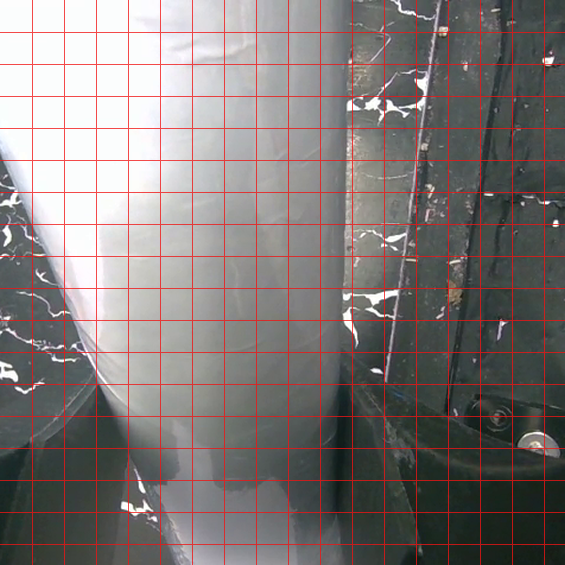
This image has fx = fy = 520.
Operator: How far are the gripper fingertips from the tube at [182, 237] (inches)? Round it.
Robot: 3
